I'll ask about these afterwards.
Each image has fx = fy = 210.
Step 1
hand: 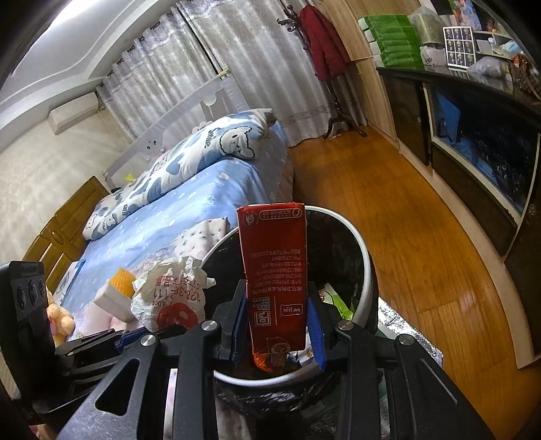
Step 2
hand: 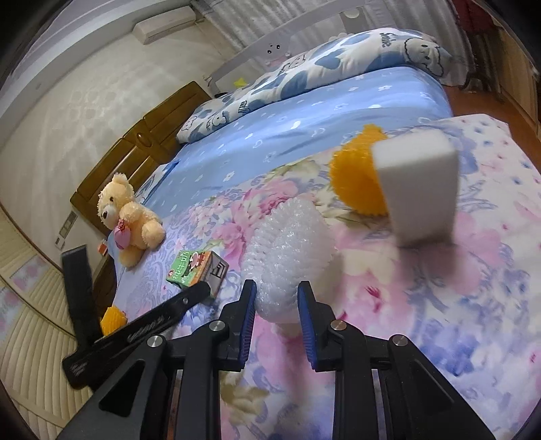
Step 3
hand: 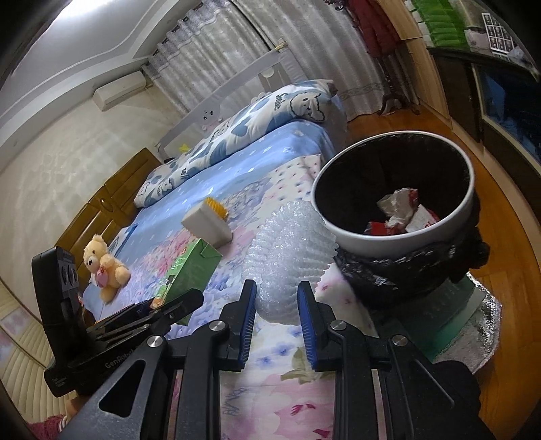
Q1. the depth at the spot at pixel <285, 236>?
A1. 0.128 m

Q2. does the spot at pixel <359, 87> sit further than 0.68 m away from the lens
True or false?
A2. True

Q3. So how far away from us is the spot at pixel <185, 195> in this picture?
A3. 1.064 m

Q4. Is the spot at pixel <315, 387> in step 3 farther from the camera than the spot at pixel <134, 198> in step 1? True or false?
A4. False

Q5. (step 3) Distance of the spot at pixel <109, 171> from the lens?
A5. 1.739 m

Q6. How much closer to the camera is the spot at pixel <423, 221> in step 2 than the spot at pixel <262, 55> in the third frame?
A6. 1.505 m

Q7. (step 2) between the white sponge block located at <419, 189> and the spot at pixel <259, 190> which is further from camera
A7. The spot at pixel <259, 190>

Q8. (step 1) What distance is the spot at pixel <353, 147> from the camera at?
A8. 1.594 m

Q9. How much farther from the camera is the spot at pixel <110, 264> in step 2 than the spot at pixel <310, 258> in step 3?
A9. 1.202 m

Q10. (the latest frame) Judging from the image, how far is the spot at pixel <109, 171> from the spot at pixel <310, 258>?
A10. 2.594 m

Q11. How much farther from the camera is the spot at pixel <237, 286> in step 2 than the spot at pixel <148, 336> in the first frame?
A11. 0.149 m

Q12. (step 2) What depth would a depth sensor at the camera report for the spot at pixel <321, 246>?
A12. 0.131 m

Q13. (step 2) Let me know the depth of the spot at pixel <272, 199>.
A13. 0.276 m

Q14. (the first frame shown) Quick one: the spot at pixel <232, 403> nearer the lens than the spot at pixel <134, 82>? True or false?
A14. True

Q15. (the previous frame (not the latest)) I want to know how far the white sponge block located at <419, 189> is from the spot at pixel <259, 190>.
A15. 0.244 m

